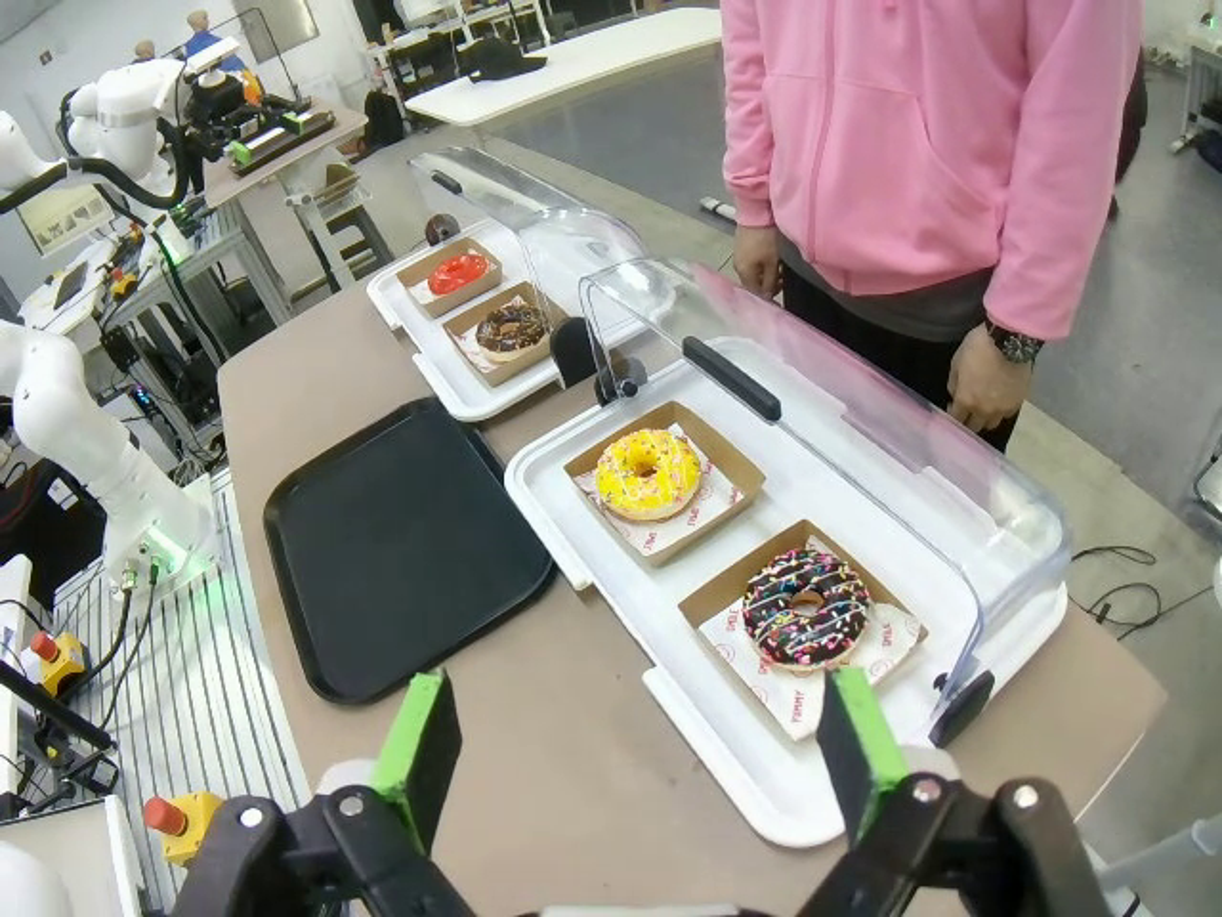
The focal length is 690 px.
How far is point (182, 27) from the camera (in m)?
3.74
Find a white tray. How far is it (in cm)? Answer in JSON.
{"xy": [774, 774], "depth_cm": 43.2}
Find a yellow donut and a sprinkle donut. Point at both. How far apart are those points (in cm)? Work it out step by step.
Yellow donut: pixel (646, 476), depth ≈ 61.6 cm
Sprinkle donut: pixel (808, 600), depth ≈ 47.7 cm
Offset in the image plane ≈ 14.2 cm
Depth offset = 61.6 − 47.7 = 13.9 cm
Distance = √(offset in the image plane² + depth offset²) = √(14.2² + 13.9²) = 19.9 cm
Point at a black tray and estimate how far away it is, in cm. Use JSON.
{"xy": [405, 549], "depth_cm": 66.2}
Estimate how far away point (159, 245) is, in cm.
162.1
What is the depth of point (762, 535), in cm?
56.9
